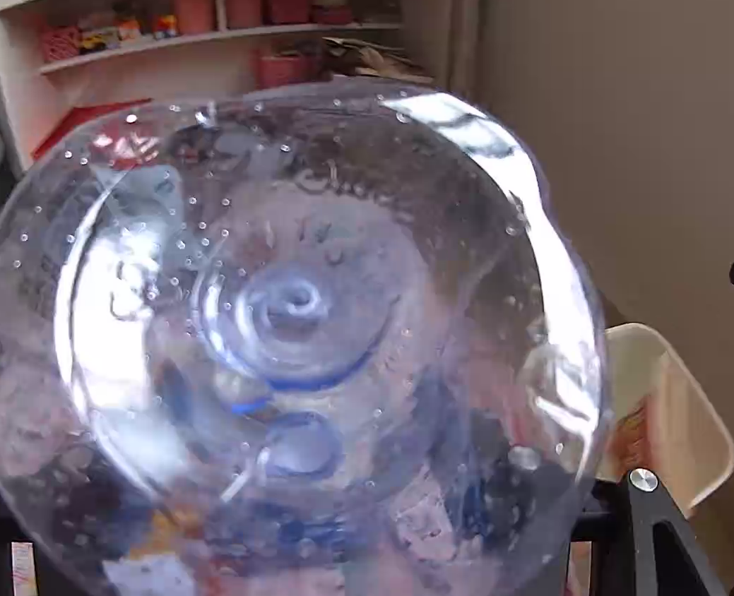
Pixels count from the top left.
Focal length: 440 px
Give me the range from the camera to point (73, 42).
75.8 cm
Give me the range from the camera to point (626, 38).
56.0 cm
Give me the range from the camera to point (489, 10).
86.3 cm
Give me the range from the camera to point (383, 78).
89.7 cm
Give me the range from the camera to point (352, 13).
95.2 cm
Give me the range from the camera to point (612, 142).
67.8 cm
